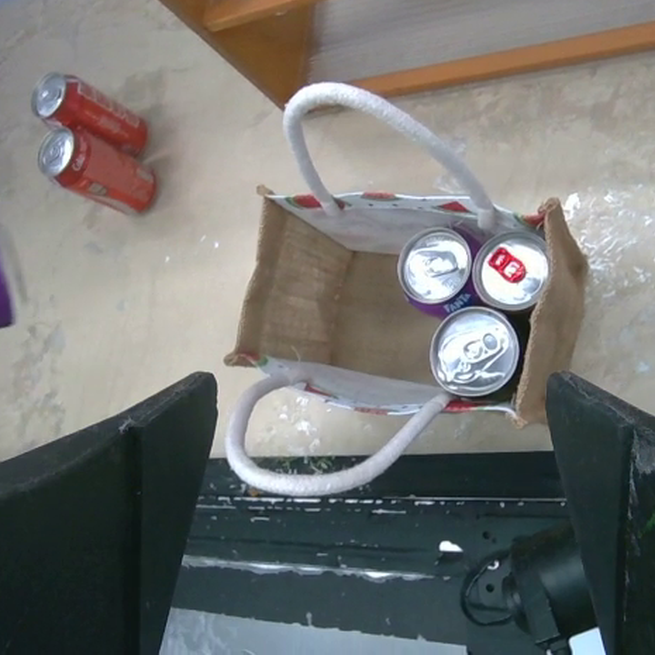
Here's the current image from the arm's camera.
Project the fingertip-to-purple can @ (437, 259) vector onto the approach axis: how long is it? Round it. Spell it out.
nineteen centimetres
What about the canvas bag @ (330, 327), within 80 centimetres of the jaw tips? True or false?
true
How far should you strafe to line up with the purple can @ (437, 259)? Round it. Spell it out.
four centimetres right
